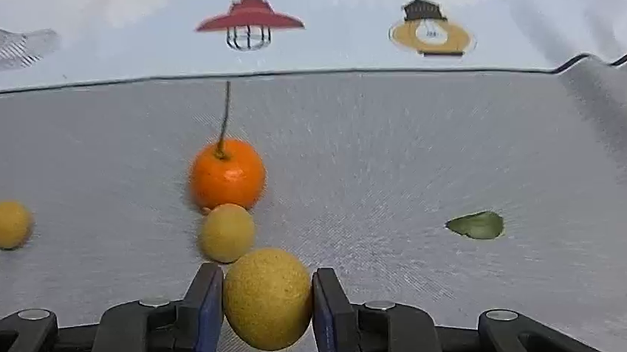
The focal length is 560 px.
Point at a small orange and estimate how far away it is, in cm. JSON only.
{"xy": [227, 170], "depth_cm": 27.2}
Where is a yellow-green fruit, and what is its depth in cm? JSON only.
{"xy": [267, 283], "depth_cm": 12.9}
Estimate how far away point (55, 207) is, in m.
0.292
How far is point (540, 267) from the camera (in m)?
0.245
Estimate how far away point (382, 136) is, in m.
0.320
